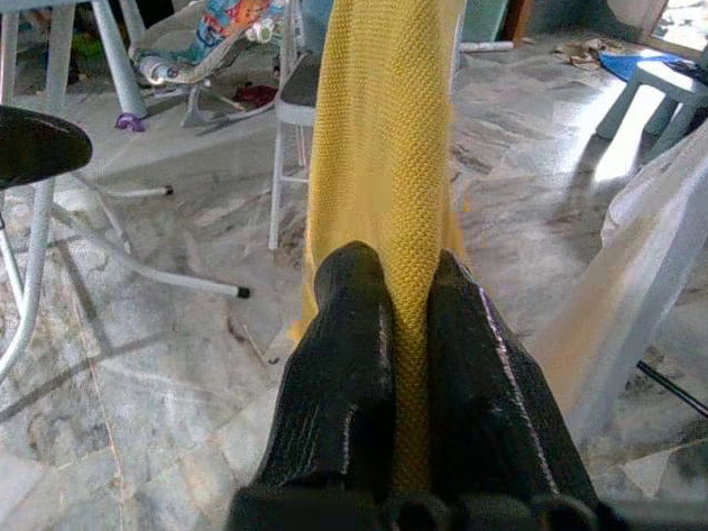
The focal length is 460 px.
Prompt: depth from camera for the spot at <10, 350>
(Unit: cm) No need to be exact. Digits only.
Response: 81

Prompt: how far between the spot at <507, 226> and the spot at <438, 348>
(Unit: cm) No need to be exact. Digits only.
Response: 132

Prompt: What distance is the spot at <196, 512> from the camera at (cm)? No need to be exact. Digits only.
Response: 75

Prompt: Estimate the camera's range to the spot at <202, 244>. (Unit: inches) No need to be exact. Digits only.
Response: 47

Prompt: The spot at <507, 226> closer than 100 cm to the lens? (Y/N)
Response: N

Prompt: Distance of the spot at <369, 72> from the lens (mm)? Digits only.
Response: 90

